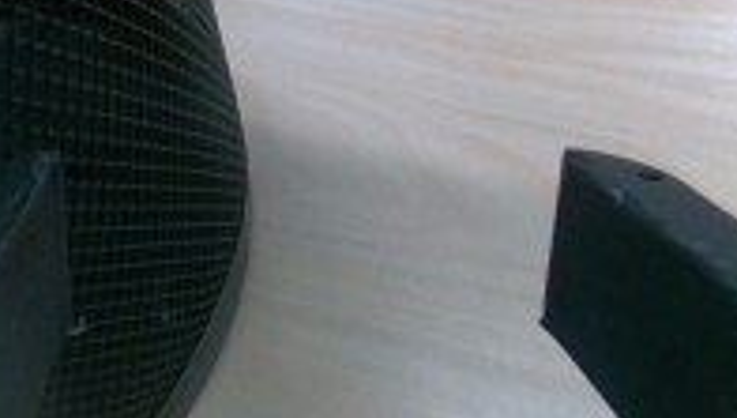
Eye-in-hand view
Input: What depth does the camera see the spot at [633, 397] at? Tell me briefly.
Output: The spot at [633, 397] is at a depth of 94mm.
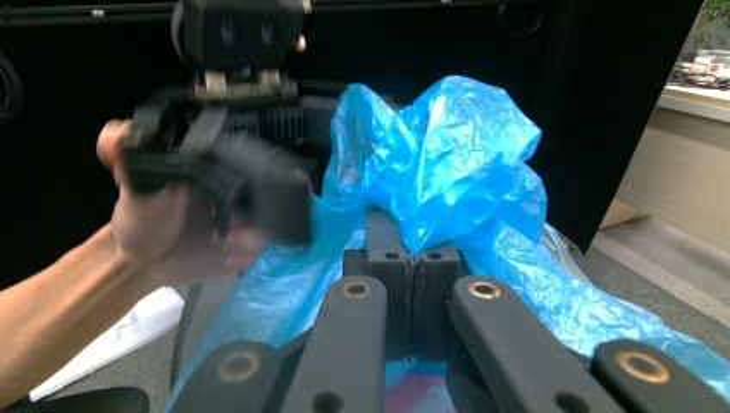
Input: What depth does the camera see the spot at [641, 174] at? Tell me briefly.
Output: The spot at [641, 174] is at a depth of 1506mm.
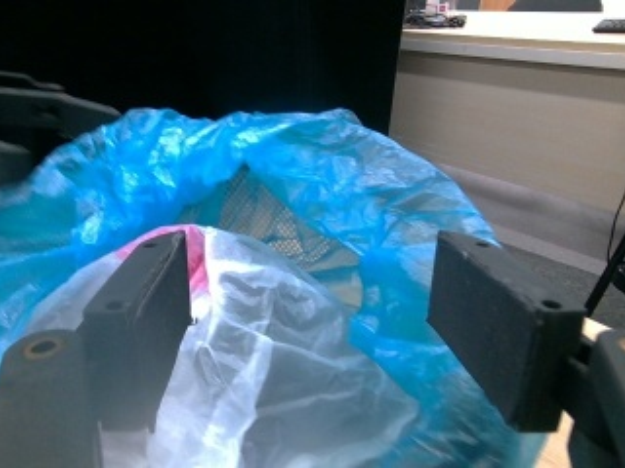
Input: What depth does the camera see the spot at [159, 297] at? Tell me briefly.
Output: The spot at [159, 297] is at a depth of 79mm.
